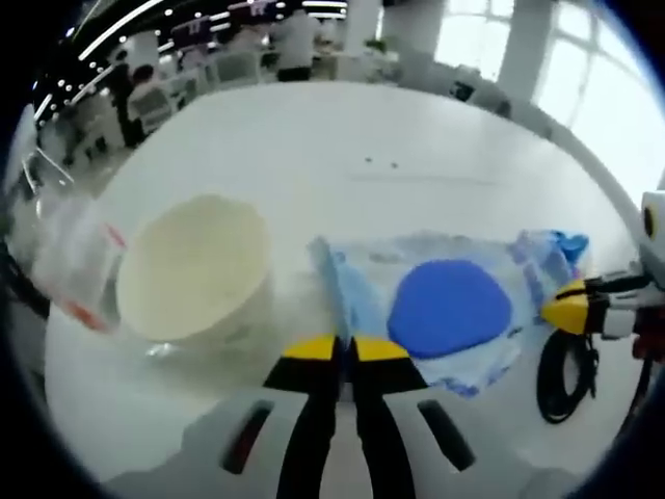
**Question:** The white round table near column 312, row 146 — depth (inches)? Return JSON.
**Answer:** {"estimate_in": 11.5}

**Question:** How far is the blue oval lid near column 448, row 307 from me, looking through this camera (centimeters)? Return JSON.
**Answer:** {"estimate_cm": 13.9}

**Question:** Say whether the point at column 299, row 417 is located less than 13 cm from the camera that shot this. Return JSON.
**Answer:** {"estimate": true}

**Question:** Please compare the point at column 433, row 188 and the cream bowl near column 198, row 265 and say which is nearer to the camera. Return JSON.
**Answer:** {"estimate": "cream bowl near column 198, row 265"}

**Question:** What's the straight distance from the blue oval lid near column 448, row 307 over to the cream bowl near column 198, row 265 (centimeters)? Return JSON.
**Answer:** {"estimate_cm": 15.2}

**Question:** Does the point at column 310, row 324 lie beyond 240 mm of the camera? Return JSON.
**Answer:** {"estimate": false}

